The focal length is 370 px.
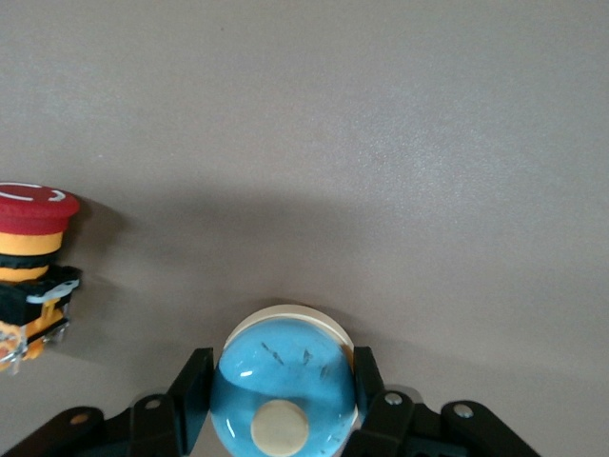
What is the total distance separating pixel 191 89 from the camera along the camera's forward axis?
16.7 centimetres

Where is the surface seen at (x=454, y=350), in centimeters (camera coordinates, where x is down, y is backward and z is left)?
(5.8, -17.6, -7.1)

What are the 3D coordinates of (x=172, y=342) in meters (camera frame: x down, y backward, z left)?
(0.055, -0.180, 0.066)

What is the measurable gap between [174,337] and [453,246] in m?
0.141

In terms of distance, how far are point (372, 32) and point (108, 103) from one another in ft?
0.405

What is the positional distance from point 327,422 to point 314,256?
7.1 cm

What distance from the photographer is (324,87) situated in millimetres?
164

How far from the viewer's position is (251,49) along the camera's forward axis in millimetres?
164

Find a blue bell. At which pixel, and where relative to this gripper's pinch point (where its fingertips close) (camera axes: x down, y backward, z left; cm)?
(285, 376), offset (-0.7, 3.2, -0.3)

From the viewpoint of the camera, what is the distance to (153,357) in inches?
7.13

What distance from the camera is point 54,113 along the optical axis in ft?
0.557

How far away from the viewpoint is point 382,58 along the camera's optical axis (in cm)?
16.2

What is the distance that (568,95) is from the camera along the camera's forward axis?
0.162 m

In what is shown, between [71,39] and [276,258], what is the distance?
0.137m

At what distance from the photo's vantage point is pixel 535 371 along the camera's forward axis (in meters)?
0.176
